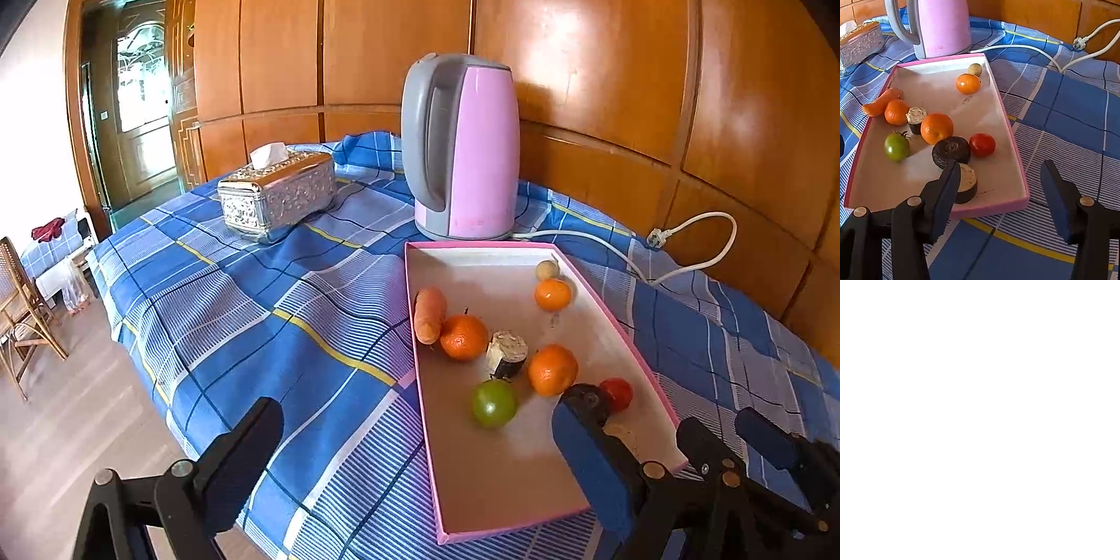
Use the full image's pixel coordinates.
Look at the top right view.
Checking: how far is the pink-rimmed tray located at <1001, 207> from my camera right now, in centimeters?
15.2 cm.
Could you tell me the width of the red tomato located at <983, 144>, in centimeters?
2.8 cm.
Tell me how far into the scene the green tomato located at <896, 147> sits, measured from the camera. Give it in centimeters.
19.3 cm.
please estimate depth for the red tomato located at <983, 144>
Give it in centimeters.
20.8 cm.
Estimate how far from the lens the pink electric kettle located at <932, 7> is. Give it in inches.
12.6 in.
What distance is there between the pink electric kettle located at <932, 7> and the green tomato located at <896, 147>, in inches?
10.9 in.
